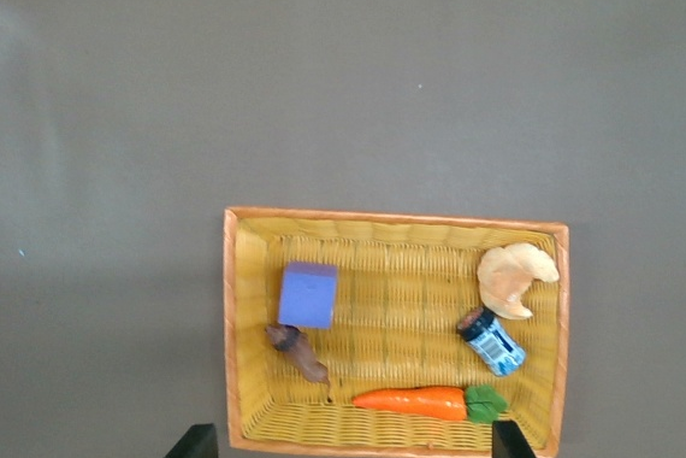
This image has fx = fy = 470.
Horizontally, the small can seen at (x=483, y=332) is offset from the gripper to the right.
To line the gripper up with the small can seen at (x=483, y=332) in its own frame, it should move 13 cm right and 7 cm down.
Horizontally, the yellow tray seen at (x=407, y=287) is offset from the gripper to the right.
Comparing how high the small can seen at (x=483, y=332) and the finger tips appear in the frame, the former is higher.
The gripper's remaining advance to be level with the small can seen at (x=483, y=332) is 39 cm.
